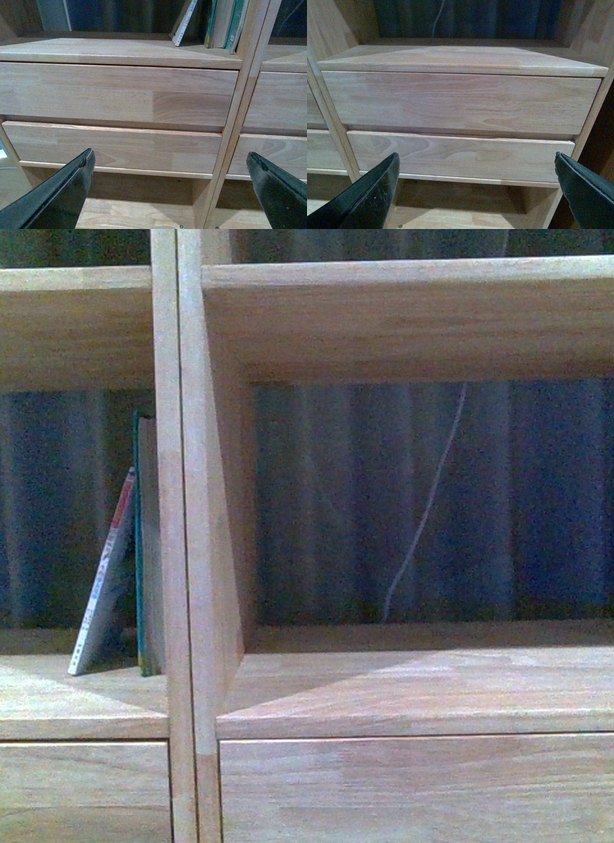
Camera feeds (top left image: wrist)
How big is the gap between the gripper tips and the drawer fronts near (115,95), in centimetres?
About 33.1cm straight-line.
